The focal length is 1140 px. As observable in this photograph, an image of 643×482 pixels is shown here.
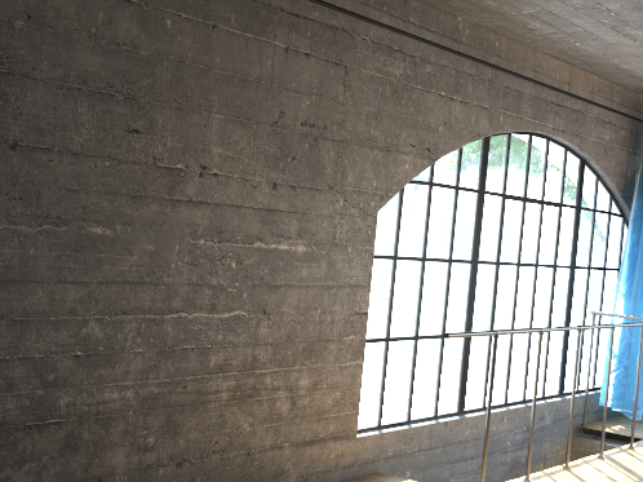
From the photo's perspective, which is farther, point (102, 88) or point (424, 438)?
point (424, 438)

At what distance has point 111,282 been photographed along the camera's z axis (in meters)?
4.35

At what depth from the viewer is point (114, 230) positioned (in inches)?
171

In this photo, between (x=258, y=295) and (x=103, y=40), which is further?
(x=258, y=295)

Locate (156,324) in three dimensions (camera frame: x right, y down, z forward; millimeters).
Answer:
(-661, 336, 4577)

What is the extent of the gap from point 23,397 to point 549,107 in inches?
179

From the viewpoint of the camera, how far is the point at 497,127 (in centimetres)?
691

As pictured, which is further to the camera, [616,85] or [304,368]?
[616,85]

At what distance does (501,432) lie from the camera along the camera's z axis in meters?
7.32

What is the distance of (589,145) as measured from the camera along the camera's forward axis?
320 inches

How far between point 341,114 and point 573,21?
61.3 inches

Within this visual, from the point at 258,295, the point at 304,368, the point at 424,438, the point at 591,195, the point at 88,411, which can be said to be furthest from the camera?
the point at 591,195

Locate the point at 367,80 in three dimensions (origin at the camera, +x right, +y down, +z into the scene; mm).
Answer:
(229, -801, 5685)

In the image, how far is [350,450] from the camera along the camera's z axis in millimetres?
5859

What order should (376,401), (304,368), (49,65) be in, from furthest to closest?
(376,401)
(304,368)
(49,65)

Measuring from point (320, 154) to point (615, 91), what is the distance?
3791 millimetres

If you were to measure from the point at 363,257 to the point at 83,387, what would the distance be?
1.94m

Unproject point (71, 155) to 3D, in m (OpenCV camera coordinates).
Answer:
(-0.91, -0.31, 4.12)

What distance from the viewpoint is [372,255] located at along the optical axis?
5869 mm

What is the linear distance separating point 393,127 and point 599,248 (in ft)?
84.0

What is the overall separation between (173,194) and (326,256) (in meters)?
1.15

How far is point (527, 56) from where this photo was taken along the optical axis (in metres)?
7.17

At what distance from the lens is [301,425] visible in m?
5.48
